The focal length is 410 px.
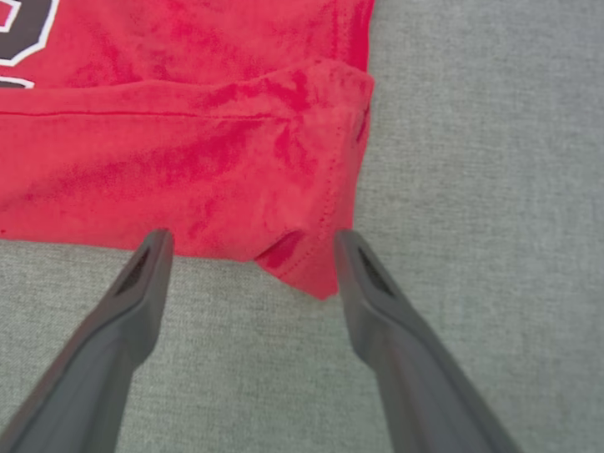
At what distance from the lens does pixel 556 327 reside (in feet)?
0.534

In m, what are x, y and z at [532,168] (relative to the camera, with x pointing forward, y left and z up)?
(0.168, -0.088, 0.023)

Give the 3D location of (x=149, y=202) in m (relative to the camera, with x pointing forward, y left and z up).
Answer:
(0.152, 0.059, 0.009)

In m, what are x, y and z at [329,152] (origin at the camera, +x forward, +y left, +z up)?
(0.144, -0.009, 0.026)

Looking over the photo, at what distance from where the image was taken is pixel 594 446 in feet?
0.531

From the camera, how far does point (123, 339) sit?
7.2 centimetres

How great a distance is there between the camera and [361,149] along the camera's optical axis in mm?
156

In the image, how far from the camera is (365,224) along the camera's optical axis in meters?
0.159

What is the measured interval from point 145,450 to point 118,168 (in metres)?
0.108

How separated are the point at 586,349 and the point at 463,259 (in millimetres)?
56

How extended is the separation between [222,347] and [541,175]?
0.456 ft

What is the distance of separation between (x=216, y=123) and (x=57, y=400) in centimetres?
11.5

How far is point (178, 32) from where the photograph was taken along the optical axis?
16.0cm

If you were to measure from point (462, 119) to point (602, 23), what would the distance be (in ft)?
0.255

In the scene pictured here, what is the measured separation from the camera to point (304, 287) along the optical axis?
0.492ft

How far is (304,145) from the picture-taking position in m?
0.148

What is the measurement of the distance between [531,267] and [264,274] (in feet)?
0.328

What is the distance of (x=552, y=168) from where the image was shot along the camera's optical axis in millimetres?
169
